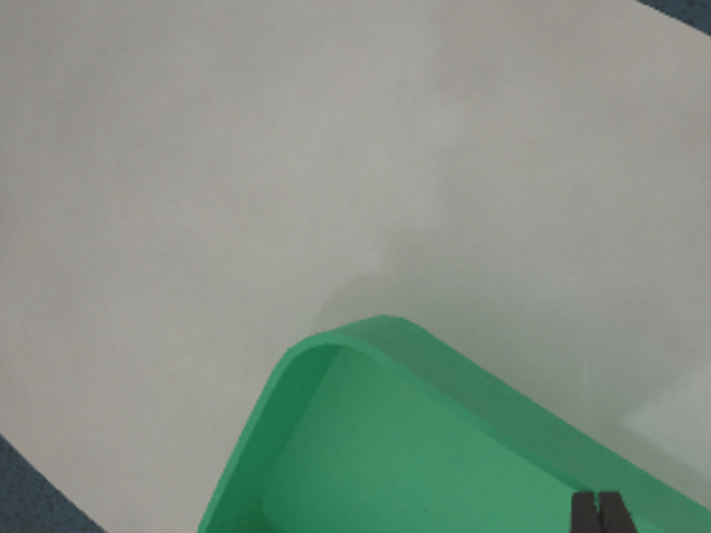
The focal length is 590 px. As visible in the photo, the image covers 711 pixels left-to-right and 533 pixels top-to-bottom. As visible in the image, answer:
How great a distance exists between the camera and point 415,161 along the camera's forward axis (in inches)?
6.53

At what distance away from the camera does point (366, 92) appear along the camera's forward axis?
171 millimetres

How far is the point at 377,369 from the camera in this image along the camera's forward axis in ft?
0.551

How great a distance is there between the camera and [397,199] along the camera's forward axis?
0.168m

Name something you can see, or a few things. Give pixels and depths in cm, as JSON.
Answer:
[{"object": "tray", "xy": [438, 531], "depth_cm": 16.3}]

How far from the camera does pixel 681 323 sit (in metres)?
0.140

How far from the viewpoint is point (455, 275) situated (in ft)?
0.533

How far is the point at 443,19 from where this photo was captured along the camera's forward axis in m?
0.163

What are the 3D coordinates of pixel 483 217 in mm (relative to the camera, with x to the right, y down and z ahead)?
(35, -14, 159)

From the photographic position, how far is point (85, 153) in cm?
21.2
